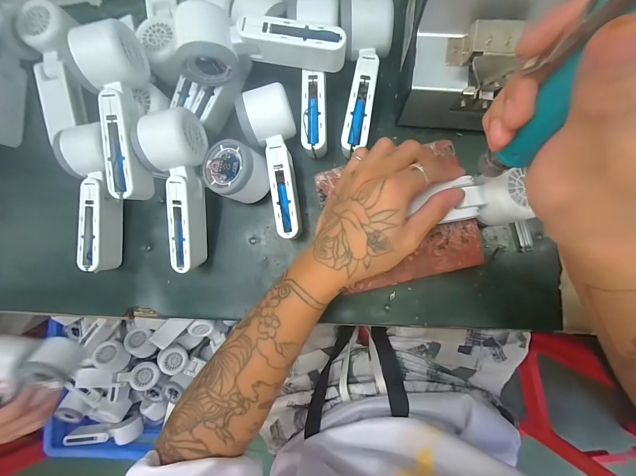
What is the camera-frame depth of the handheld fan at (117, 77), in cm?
30.0
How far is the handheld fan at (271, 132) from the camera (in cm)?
32.8
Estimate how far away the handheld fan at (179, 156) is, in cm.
32.0
